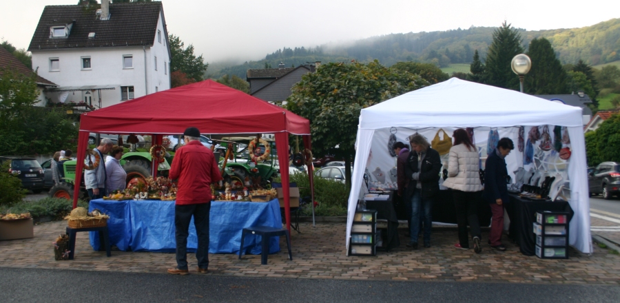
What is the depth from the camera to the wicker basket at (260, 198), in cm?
742.2
